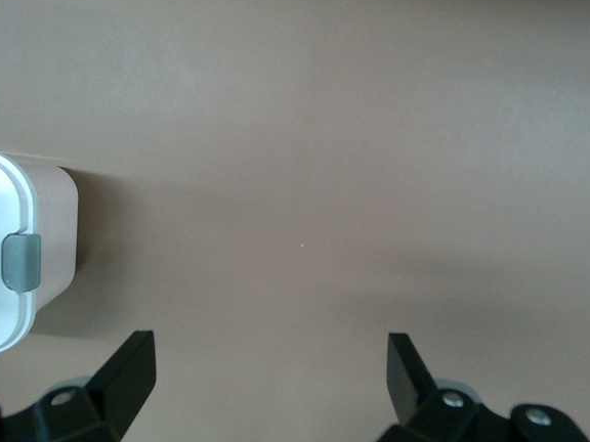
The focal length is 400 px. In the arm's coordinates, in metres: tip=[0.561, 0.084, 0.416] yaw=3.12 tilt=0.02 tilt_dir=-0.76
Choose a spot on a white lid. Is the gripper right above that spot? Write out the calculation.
White lid: at (6, 259)
Where the gripper would land: (296, 211)
Gap right in the picture ≈ -0.312 m
Gap up in the picture ≈ -0.028 m
Picture right, in the arm's axes = (cos(yaw), sin(yaw)) = (cos(3.12), sin(3.12)) = (-1.000, 0.022)
Picture up, in the arm's axes = (-sin(yaw), cos(yaw)) = (-0.022, -1.000)
Move = gap right × picture right + gap up × picture up = -0.312 × (-1.000, 0.022) + (-0.028) × (-0.022, -1.000) = (0.313, 0.021) m
New position = tip + move = (0.561, 0.084) + (0.313, 0.021) = (0.874, 0.105) m
Distance to move = √(0.313² + 0.021²) = 0.314 m
Lined up (within 0.02 m)? 0.314 ≥ 0.02, so no
